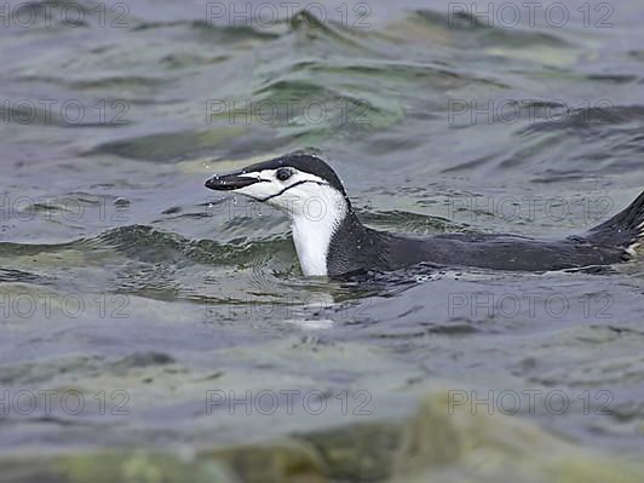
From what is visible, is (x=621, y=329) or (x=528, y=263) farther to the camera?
(x=528, y=263)

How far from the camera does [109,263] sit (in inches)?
700

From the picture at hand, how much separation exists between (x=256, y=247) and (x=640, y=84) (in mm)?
7691

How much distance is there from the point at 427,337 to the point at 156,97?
13.5 meters

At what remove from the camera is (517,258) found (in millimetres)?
16015

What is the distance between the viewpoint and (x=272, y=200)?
16.4 metres

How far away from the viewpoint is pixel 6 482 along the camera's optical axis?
25.2 ft

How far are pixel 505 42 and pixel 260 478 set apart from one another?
2079cm

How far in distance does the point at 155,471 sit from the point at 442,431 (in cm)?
82

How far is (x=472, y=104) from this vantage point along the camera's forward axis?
24858 millimetres

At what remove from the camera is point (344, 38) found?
2805 cm

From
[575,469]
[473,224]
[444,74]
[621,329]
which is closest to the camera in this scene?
[575,469]

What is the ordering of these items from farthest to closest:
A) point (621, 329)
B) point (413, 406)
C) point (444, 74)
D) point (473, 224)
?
point (444, 74) → point (473, 224) → point (621, 329) → point (413, 406)

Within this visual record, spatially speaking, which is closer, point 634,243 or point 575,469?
point 575,469

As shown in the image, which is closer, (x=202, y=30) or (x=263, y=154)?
(x=263, y=154)

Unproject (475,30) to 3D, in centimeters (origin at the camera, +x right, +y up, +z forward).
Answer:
(151, 207, 2897)

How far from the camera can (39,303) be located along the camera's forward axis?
14337mm

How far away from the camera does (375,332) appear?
13.3 metres

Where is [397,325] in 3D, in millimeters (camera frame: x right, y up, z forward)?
(348, -384, 13523)

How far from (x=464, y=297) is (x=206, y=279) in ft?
9.22

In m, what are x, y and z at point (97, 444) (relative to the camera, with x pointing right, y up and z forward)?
(-0.69, -0.63, 9.09)

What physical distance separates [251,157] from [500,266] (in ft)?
22.2

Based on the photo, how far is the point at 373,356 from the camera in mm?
11906
